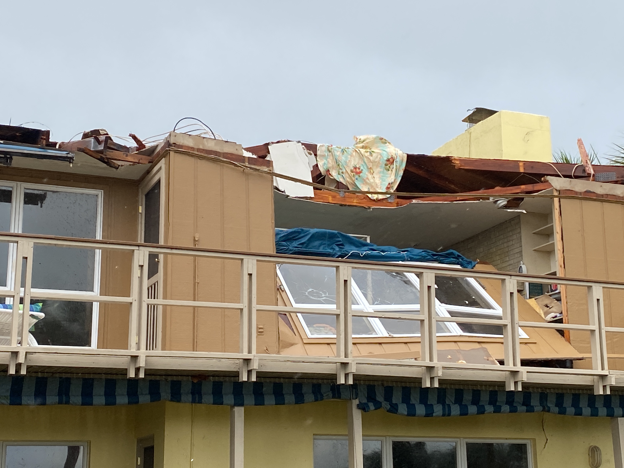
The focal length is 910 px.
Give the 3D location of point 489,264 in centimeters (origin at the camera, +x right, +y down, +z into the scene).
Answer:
(274, 47, 1409)

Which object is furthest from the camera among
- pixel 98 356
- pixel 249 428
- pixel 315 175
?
pixel 315 175

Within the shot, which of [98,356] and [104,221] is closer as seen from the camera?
[98,356]

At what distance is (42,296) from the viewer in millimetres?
8406

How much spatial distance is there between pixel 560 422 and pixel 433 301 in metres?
3.41

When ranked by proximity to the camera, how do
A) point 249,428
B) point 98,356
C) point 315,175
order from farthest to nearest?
point 315,175 → point 249,428 → point 98,356

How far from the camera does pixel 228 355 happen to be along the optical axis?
8724 mm

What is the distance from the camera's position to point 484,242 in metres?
14.4

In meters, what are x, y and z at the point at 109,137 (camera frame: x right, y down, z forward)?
(-2.32, -1.10, 10.49)

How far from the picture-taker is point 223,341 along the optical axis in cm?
1030

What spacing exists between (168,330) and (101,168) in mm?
2228

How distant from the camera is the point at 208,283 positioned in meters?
10.4

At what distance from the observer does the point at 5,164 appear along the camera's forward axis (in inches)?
396

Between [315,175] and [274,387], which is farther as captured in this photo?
[315,175]

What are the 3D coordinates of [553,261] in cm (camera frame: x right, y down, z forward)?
(349, 40, 1317)

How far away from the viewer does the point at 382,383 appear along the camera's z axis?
1011 cm

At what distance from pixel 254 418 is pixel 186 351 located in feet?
3.79

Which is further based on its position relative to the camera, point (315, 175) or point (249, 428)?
point (315, 175)

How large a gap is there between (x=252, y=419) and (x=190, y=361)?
1.66 meters

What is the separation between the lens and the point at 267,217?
10.9m

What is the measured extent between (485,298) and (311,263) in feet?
11.8

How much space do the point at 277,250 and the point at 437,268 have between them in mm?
2612

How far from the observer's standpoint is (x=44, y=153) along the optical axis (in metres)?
9.98
